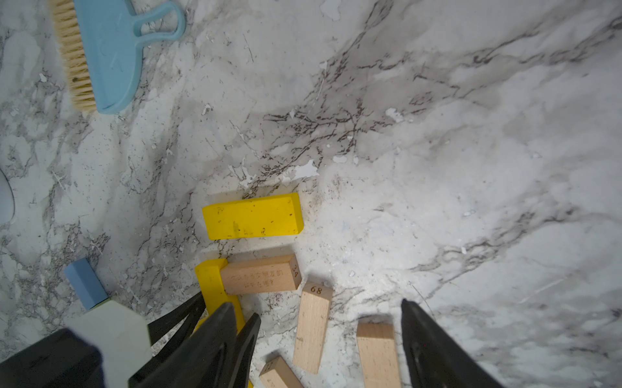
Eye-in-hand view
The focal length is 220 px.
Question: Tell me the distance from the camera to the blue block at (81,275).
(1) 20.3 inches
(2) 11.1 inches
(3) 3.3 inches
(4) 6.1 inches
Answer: 2

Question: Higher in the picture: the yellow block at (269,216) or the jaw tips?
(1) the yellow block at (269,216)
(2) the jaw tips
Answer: 1

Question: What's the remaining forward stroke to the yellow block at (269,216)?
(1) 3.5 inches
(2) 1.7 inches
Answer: 1

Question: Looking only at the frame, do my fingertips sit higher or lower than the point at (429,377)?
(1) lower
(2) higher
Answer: 2

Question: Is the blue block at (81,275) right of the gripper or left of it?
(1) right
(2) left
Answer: 2

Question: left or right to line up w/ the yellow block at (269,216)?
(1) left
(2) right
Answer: 1

